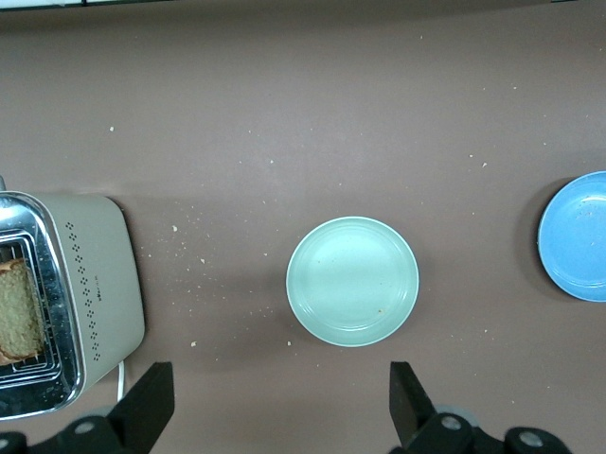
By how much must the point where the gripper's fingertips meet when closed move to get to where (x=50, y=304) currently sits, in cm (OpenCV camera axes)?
(-26.1, 1.5, 22.2)

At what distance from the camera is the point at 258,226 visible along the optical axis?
56.5cm

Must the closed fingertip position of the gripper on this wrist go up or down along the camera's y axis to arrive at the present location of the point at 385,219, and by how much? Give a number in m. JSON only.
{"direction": "up", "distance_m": 0.080}

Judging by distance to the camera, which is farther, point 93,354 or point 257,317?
point 257,317

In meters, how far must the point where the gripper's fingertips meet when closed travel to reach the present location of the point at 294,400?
0.474

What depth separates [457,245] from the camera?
0.570 meters

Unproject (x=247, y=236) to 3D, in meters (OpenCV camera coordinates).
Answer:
(-0.090, 0.009, 0.566)

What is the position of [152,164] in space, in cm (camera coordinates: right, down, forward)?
(-23.3, -10.2, 55.7)

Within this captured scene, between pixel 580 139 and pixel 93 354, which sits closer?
pixel 93 354

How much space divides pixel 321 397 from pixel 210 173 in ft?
1.299

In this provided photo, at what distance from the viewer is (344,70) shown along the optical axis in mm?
548

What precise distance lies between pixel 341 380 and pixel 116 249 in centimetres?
39.3

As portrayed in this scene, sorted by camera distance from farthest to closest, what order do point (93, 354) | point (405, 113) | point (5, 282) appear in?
point (405, 113) > point (93, 354) > point (5, 282)

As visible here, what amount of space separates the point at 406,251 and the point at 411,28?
33.3 cm

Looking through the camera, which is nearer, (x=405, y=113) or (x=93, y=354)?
(x=93, y=354)

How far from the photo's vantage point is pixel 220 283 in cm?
57.1

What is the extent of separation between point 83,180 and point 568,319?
31.13 inches

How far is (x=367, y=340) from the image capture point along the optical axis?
56.3 cm

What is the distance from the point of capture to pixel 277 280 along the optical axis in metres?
0.572

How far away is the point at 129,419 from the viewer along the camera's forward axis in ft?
0.374

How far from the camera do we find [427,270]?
1.879ft

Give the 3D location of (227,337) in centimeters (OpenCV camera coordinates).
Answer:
(-12.4, 16.8, 57.8)

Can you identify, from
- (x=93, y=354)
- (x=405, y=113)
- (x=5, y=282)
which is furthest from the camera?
(x=405, y=113)

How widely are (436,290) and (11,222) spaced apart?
1.832ft

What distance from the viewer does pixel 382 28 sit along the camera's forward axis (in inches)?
21.39

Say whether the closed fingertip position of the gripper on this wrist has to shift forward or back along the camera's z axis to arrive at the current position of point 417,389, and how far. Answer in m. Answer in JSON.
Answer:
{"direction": "back", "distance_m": 0.039}

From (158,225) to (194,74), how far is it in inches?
9.26
